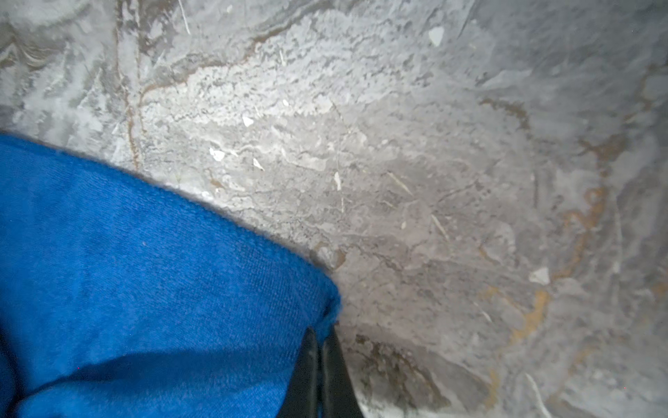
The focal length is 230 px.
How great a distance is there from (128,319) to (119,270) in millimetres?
22

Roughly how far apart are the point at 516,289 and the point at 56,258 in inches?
8.22

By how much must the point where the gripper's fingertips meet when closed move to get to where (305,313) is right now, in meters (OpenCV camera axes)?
(-0.004, -0.009, 0.000)

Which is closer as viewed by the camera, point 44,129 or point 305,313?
point 305,313

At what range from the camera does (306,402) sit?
0.060 meters

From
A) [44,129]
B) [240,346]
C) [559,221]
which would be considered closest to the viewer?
[559,221]

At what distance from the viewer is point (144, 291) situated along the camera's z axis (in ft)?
0.359

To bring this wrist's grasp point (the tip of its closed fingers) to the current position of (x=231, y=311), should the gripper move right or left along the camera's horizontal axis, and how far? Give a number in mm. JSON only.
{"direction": "left", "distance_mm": 37}

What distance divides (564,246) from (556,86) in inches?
1.96

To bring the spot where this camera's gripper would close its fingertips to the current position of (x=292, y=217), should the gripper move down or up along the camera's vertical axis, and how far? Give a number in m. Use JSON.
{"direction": "up", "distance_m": 0.045}

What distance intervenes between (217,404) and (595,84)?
17.9 cm

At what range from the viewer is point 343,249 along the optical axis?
94 millimetres

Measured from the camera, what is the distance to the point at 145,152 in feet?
0.362

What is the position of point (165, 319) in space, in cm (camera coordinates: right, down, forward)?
(-7.1, 5.0, 10.8)

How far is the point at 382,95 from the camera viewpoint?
0.287ft

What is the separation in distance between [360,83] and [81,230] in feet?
0.481

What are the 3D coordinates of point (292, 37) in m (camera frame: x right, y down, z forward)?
(-0.011, -0.062, 0.093)

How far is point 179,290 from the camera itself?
0.348ft

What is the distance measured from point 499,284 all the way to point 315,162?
3.13 inches

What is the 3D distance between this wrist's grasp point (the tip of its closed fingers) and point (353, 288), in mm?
24

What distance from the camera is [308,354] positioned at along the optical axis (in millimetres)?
76

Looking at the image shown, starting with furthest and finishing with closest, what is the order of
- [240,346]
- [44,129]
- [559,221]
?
[44,129], [240,346], [559,221]

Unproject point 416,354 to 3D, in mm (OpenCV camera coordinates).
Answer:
(38, 55, 91)

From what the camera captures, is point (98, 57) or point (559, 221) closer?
point (559, 221)

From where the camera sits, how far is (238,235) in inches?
3.93

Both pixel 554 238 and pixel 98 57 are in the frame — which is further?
pixel 98 57

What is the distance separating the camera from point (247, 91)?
0.098m
